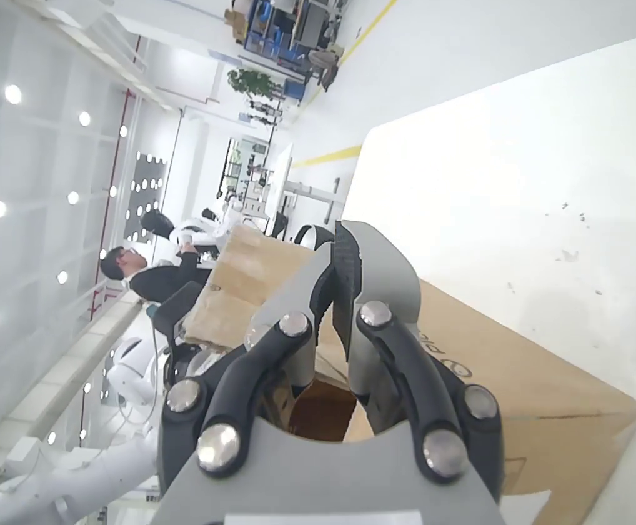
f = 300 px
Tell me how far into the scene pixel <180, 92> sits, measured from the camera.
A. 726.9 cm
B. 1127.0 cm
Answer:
A
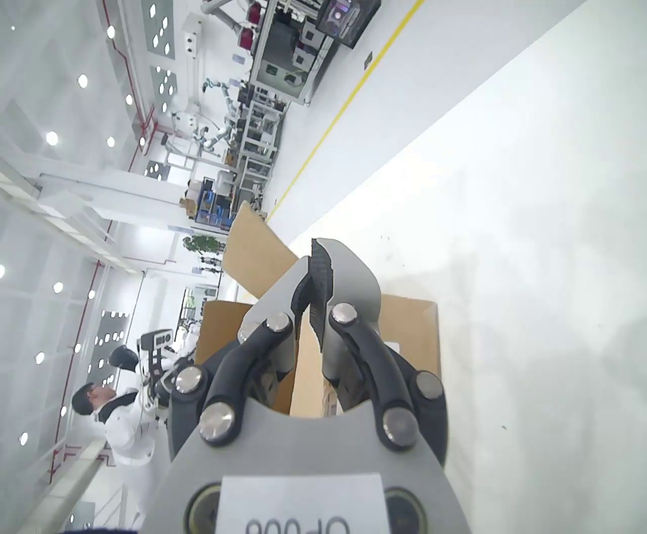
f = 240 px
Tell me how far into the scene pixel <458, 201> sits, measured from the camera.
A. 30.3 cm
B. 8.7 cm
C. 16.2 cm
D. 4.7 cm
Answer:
A
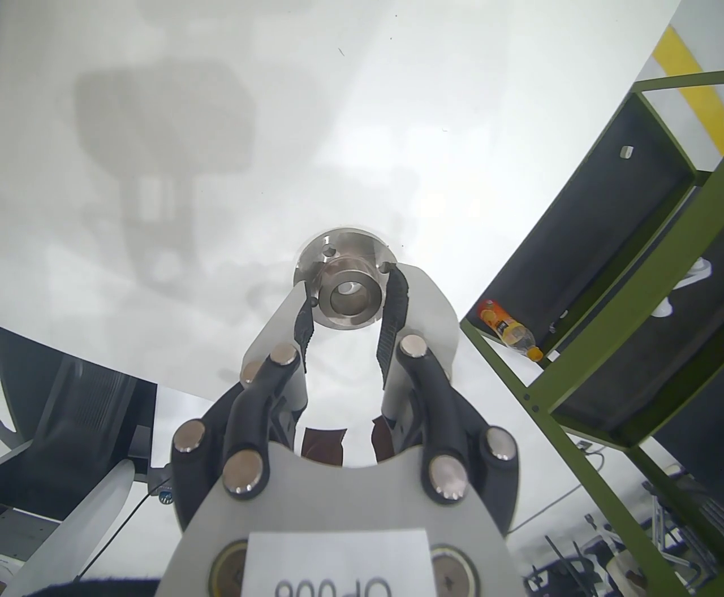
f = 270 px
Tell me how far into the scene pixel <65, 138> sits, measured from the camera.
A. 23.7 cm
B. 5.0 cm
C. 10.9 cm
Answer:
C
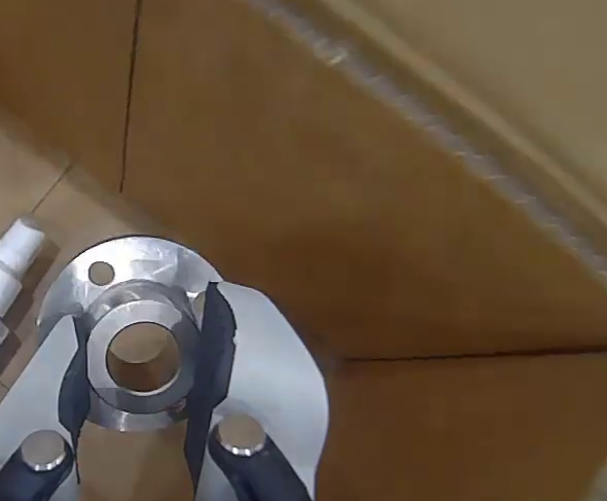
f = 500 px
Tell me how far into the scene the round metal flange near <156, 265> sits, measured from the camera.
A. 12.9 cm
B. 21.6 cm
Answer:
A
